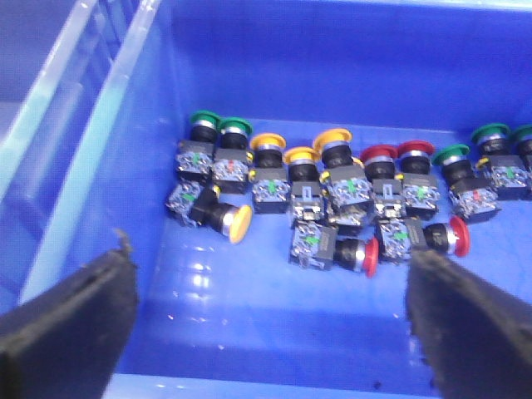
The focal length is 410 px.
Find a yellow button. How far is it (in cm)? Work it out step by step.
Location: (241, 224)
Edges: (233, 243), (247, 205)
Size in pixels = sqrt((247 - 233)**2 + (243 - 205)**2) = 40 px
Physical size ~ 3.8 cm
Depth = focal length * physical size / size in pixels = 410 * 3.8 / 40 = 39.0 cm
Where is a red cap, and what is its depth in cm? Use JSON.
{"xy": [383, 150], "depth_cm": 41.4}
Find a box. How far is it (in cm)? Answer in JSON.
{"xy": [237, 322], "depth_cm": 35.7}
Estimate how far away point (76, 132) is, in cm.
30.6
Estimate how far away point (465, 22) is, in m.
0.354
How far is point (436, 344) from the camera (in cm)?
8.8
